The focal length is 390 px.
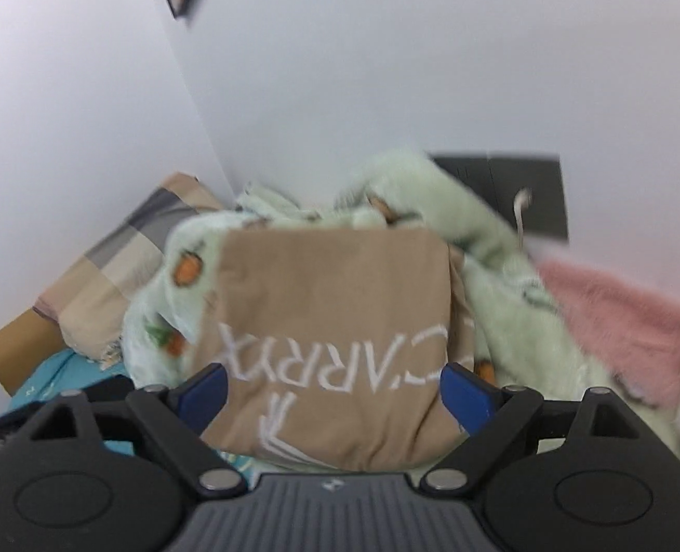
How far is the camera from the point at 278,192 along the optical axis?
96.7cm

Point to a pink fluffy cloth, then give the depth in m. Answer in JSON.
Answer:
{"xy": [620, 318], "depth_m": 0.272}

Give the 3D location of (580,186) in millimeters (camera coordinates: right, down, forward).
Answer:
(215, -80, 292)

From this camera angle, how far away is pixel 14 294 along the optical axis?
99.1cm

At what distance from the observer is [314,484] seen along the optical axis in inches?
2.20

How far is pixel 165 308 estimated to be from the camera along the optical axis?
459 millimetres

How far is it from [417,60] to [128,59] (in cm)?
116.7

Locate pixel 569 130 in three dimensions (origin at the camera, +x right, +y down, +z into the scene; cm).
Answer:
(19.7, -12.5, 27.3)

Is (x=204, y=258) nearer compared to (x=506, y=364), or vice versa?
(x=506, y=364)

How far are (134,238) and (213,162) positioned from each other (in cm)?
41.7

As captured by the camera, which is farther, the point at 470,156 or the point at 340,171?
the point at 340,171

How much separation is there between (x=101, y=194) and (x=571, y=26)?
1327mm

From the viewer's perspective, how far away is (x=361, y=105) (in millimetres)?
498

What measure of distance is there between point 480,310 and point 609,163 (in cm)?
17.1

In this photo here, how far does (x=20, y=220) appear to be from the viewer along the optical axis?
96.5 cm

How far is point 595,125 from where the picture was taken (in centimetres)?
24.8

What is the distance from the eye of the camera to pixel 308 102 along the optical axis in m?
0.605

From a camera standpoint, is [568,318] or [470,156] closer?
[568,318]
